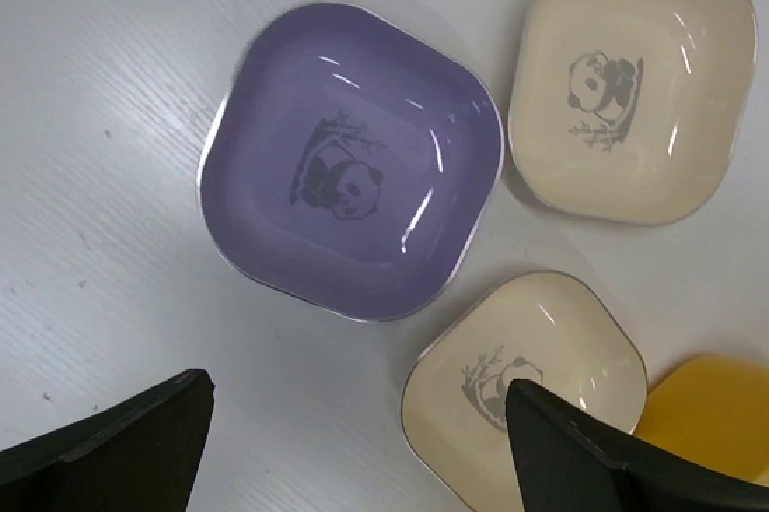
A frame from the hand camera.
Operator: Want the cream plate at (635, 77) closer to the image centre? Push it from which side, right or left?
Robot: Right.
Operator: A crop window starts centred on the image; to bring it closer to the cream plate at (635, 77), should it slide left or right?
Robot: Right.
